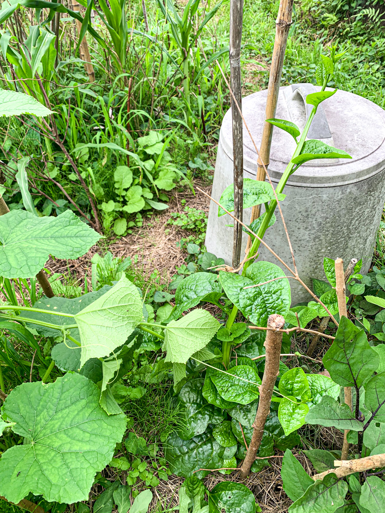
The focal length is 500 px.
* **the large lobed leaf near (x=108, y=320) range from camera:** 90.9 centimeters
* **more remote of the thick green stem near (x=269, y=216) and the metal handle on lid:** the metal handle on lid
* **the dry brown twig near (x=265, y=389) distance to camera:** 93.1 centimeters
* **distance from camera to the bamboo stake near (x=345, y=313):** 90.5 centimeters
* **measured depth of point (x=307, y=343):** 143.6 centimeters
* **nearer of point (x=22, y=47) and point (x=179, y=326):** point (x=179, y=326)
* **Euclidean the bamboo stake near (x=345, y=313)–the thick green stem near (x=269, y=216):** 25.4 centimeters
